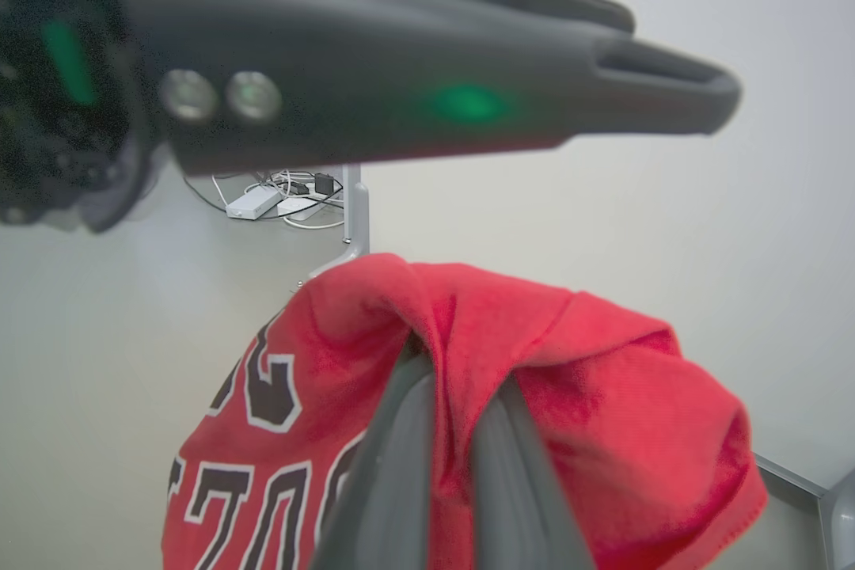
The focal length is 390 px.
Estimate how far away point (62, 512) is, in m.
0.457
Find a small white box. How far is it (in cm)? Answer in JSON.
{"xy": [256, 203], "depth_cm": 117.7}
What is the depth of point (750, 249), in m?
0.470
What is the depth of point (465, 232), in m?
0.718
